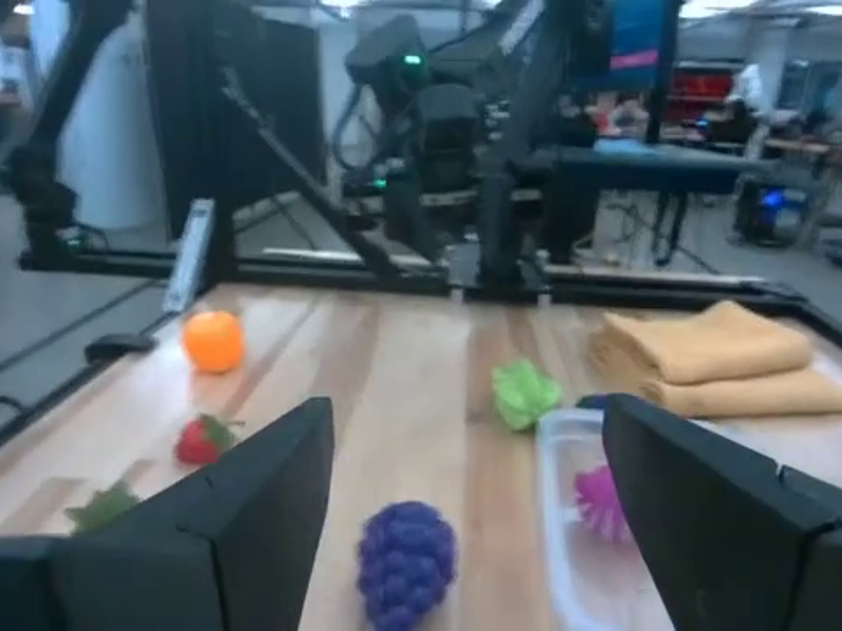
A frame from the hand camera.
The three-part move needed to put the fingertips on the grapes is 1.4 cm left, 13.9 cm down and 11.0 cm forward.
